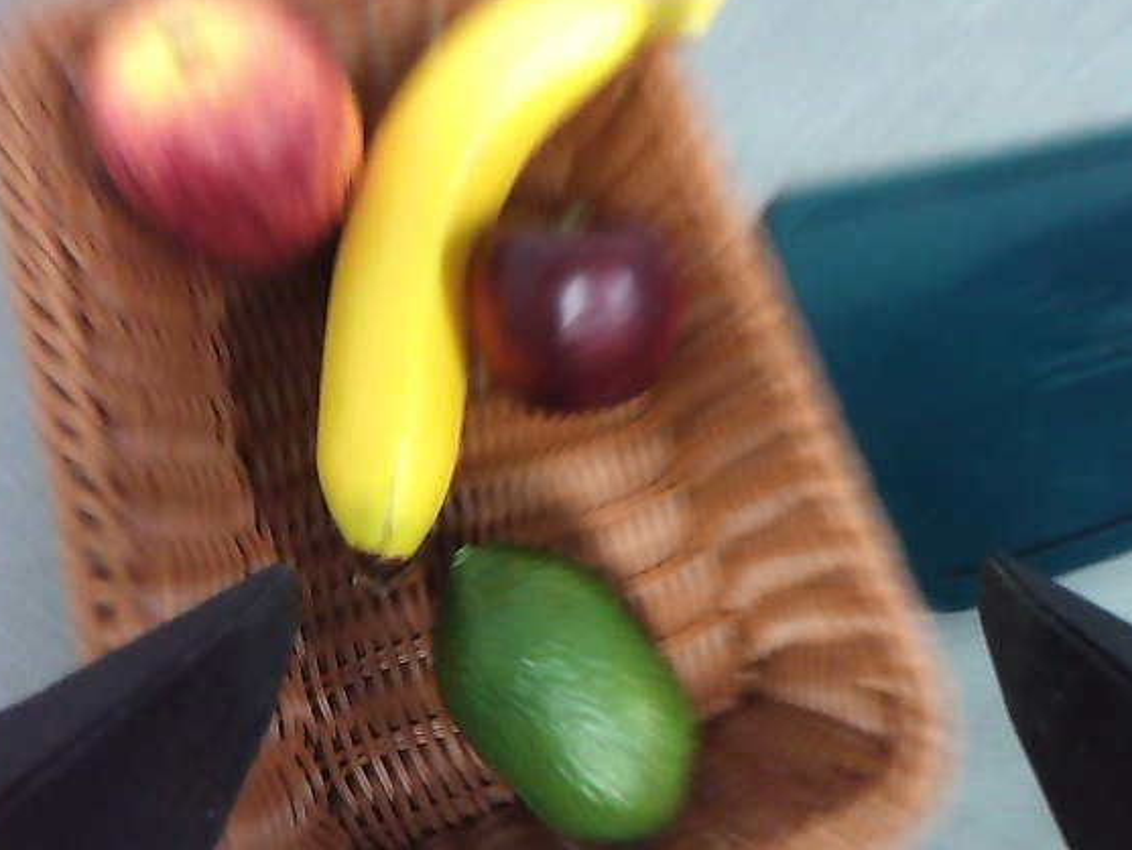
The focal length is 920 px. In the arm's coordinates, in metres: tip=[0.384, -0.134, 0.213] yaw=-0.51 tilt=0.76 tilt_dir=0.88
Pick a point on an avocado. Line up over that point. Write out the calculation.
Avocado: at (561, 690)
Going straight down, the gripper lands at: (569, 662)
Gap right in the picture: about -0.002 m
Gap up in the picture: about -0.007 m
Picture right, in the arm's axes = (cos(yaw), sin(yaw)) = (cos(-0.51), sin(-0.51)) = (0.873, -0.488)
Picture up, in the arm's axes = (-sin(yaw), cos(yaw)) = (0.488, 0.873)
Move = gap right * picture right + gap up * picture up = -0.002 * (0.873, -0.488) + (-0.007) * (0.488, 0.873) = (-0.005, -0.005) m
Goal = tip + move = (0.384, -0.134) + (-0.005, -0.005) = (0.379, -0.139) m
Length of the move = sqrt((-0.005)^2 + (-0.005)^2) = 0.007 m
Already lined up (within 0.02 m)? 0.007 < 0.02, so yes
